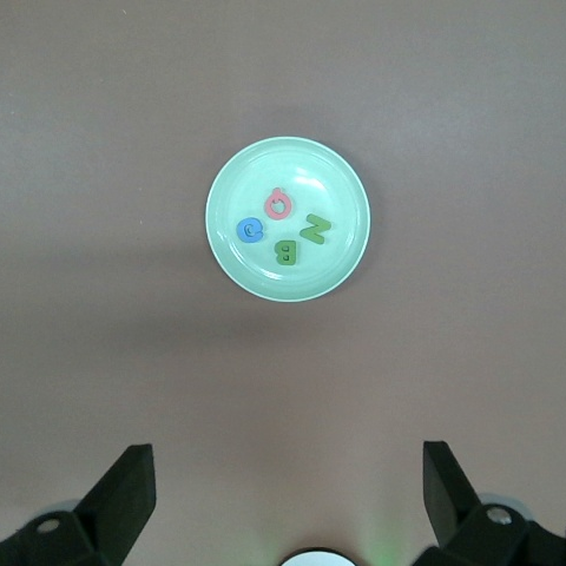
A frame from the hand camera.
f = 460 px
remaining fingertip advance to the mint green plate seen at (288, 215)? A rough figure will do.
Approx. 42cm.
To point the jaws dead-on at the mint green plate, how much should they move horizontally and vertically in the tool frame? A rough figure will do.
Just 2cm to the left and 10cm up.
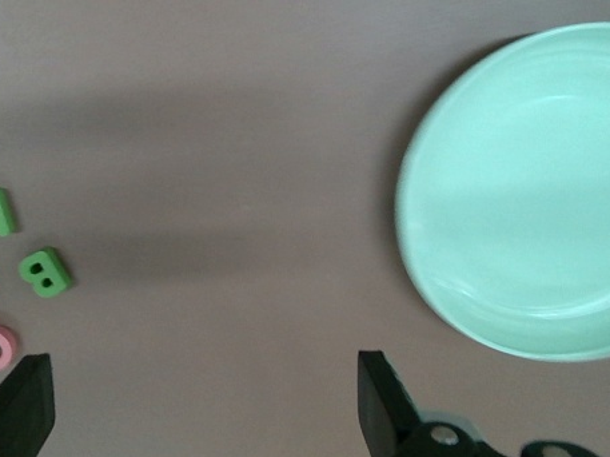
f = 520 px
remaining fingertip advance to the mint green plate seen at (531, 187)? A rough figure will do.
Approx. 15cm.
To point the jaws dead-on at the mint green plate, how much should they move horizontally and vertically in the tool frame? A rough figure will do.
Just 19cm to the right and 3cm up.
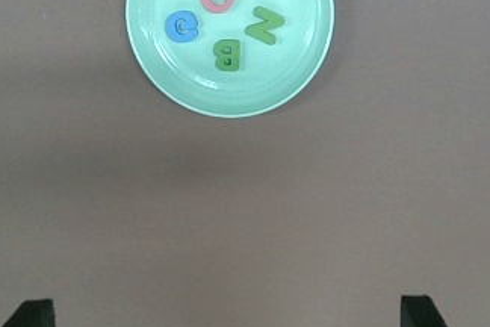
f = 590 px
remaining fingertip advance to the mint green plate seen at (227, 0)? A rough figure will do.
Approx. 43cm.
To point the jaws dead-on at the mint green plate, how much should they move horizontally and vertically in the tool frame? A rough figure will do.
Just 2cm to the left and 10cm up.
